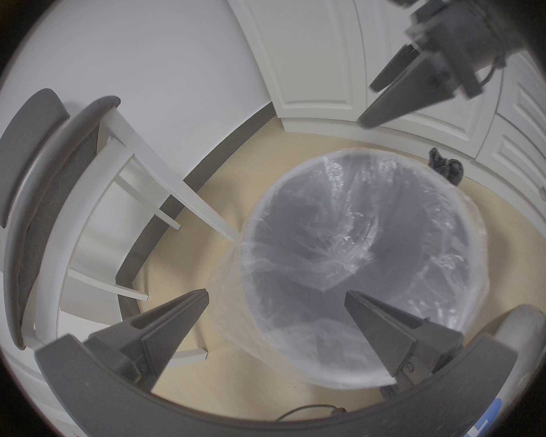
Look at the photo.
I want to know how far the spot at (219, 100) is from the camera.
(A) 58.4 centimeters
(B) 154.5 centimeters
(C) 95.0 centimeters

A

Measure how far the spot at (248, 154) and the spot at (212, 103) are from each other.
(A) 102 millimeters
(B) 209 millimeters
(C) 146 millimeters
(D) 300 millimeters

D

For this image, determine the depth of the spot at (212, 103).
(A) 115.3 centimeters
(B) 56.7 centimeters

B

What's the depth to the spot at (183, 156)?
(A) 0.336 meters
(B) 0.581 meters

B

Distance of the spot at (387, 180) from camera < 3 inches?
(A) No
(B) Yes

A

